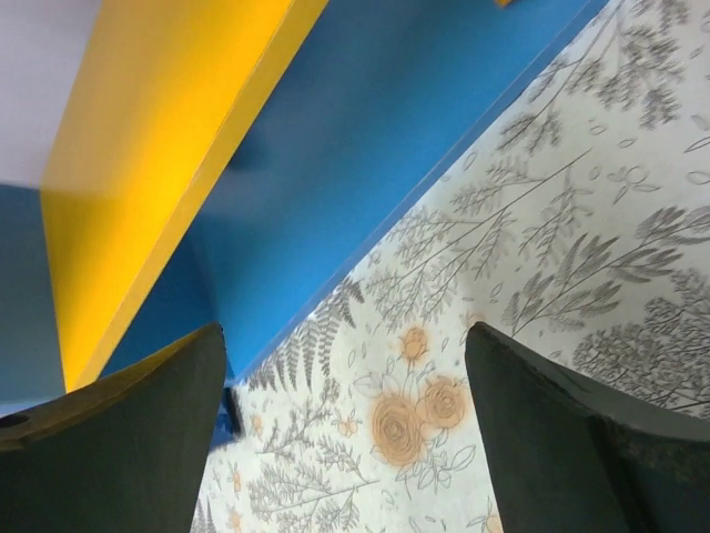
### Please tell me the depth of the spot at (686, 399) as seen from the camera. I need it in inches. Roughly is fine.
I'd estimate 8 inches.

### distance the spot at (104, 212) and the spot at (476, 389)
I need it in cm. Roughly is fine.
roughly 24 centimetres

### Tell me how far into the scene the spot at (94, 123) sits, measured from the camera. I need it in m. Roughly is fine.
Around 0.31 metres.

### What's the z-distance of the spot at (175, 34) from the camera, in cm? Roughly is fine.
Roughly 23 centimetres.

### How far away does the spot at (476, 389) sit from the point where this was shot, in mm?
That's 138 millimetres.

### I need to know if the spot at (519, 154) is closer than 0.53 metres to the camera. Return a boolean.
true

